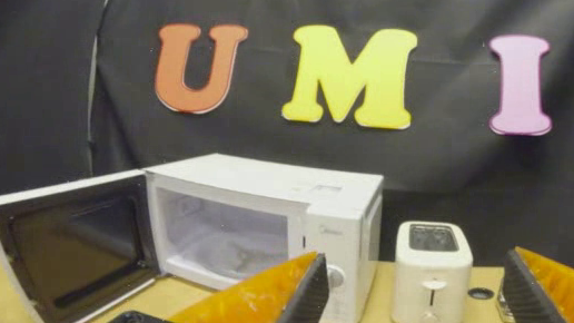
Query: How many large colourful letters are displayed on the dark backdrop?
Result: There are three large letters on the backdrop.
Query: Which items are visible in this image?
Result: A microwave oven, a toaster, colourful letters, a dark backdrop, a tabletop and orange and black gripper fingers are visible.
Query: Tell me how far it is between the surface at (288,223) and the white toaster at (432,273). Use millimetres. Leave out the unit.
Result: 242
Query: In this picture, how far from the camera is the surface at (458,300) in millimetres? Leave out the unit.
Result: 513
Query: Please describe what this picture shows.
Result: The picture shows a white microwave oven with its door open beside a white toaster on a tabletop, in front of a dark backdrop with colourful letters, with orange and black gripper fingers in the foreground.
Query: What depth does the camera see the white toaster at (432,273) at in millimetres? Leave out the unit.
Result: 509
